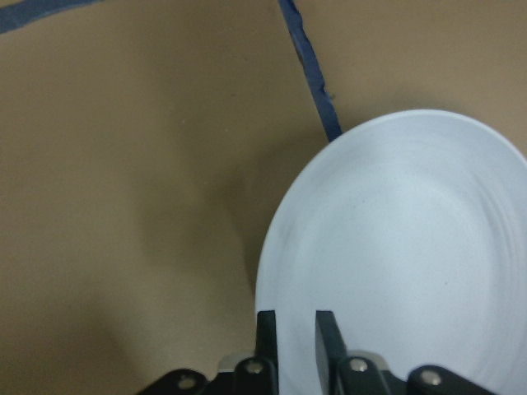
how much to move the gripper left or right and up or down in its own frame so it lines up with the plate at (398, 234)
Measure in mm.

68mm right, 28mm up

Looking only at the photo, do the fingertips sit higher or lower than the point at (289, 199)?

lower

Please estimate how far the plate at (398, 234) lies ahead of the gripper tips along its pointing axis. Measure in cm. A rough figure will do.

8cm

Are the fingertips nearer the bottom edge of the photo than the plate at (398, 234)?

yes

